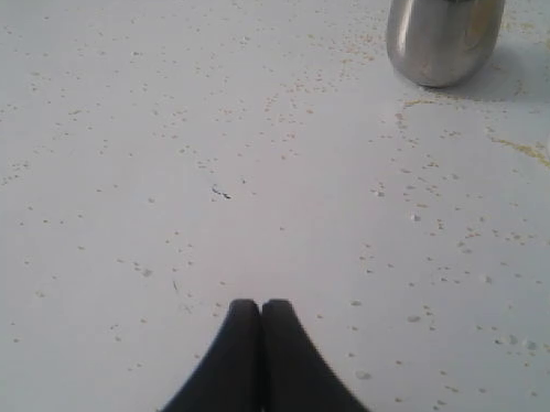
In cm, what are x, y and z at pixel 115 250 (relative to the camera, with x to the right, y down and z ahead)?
(-9.0, 2.5, 30.1)

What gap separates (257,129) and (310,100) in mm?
49

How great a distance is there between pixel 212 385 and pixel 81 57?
1.361ft

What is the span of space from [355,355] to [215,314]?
71 millimetres

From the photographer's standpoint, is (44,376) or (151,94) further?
(151,94)

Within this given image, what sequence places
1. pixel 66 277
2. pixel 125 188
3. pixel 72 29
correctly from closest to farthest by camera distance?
pixel 66 277, pixel 125 188, pixel 72 29

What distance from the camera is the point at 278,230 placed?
1.016 feet

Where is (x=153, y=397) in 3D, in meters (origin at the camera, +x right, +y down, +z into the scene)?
(-0.054, 0.086, 0.244)

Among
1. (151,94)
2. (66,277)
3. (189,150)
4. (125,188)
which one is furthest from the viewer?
(151,94)

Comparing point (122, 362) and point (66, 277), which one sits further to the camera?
point (66, 277)

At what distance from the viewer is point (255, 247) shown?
0.991 ft

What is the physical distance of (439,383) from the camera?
248 millimetres

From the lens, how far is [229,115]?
383mm

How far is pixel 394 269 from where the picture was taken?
29.0 cm

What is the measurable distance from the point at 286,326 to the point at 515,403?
183mm

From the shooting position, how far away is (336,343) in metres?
0.261

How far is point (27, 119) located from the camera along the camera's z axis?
38.4cm

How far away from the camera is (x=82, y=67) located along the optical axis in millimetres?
429

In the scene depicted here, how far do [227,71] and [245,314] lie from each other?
34.0 cm

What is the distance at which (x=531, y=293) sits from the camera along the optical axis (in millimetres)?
279

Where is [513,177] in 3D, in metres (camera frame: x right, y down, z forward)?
(0.143, -0.017, 0.335)

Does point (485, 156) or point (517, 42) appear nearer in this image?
point (485, 156)

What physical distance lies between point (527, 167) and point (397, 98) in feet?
0.325
